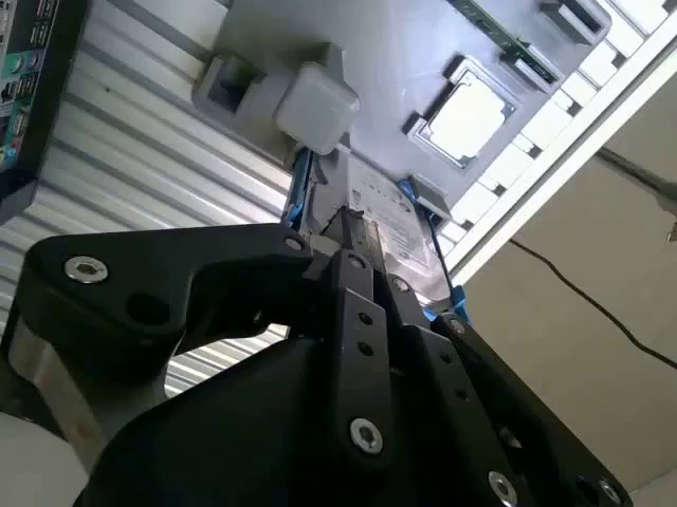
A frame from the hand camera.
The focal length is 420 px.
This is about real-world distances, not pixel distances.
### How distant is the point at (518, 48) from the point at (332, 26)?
It comes to 4.8 inches.

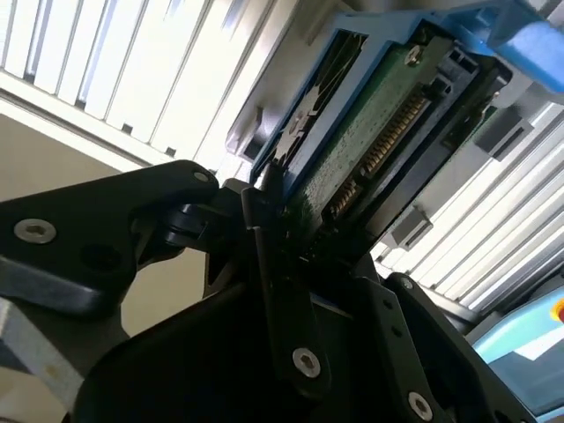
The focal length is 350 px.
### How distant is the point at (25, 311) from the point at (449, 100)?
It comes to 4.1 inches.

